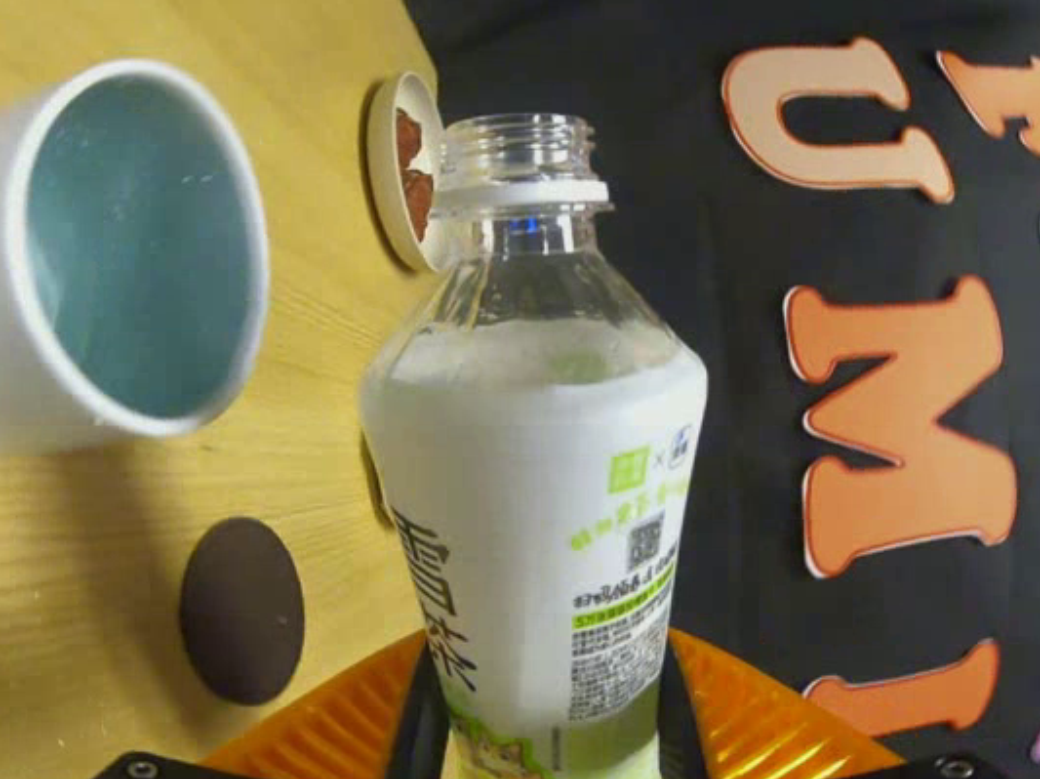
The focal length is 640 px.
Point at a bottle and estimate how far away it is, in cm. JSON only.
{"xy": [535, 383], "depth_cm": 8.2}
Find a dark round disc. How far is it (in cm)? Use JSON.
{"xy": [240, 604], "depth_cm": 19.2}
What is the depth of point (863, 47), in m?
0.629
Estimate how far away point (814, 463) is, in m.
0.536
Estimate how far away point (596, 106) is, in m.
0.622
